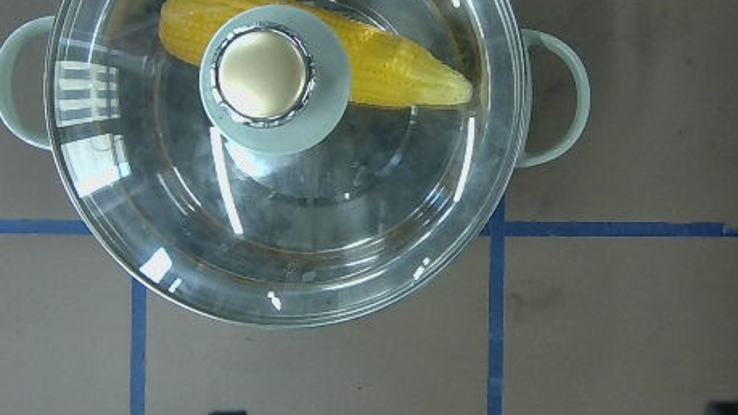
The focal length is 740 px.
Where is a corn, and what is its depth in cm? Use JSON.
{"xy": [396, 74], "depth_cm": 41.9}
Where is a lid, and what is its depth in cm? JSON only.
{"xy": [288, 90], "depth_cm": 31.4}
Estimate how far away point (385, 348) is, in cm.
50.6
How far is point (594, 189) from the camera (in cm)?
50.4
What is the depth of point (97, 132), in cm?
40.0
